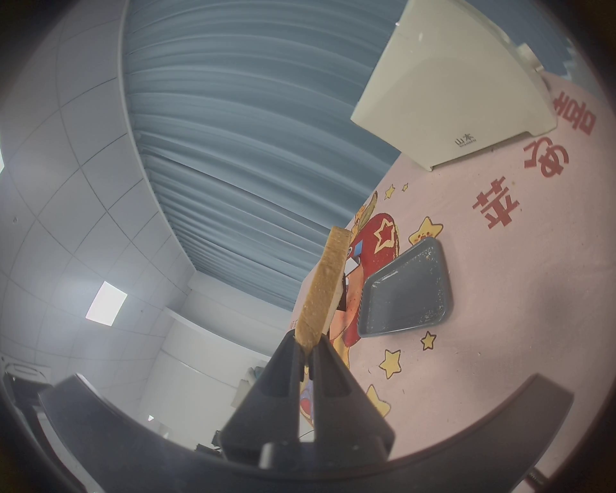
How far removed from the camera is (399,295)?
0.673 ft

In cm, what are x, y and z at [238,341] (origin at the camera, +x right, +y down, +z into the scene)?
(-155.2, 211.9, 324.8)

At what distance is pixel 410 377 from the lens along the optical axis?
127 millimetres

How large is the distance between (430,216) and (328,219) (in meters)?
1.067

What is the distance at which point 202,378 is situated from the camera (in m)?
2.656

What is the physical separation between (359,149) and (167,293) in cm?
391.9

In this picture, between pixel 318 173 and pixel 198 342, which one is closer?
pixel 318 173

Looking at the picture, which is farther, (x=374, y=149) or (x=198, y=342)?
(x=198, y=342)

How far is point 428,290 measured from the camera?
159 mm

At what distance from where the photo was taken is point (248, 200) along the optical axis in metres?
1.327

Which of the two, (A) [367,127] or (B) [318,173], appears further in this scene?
(B) [318,173]

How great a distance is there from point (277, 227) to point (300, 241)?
25.8 centimetres

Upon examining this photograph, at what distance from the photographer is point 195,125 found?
2.892ft

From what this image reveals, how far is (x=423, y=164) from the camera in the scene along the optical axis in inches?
8.76

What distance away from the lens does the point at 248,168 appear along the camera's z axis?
3.610 ft

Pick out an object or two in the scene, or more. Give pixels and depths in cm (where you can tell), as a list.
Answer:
- toaster [449, 84]
- bread [324, 289]: 8.1 cm
- plate [407, 292]: 19.3 cm

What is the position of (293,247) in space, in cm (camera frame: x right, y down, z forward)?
(-14.9, 1.3, 171.3)

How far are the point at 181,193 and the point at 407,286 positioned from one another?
6.874ft
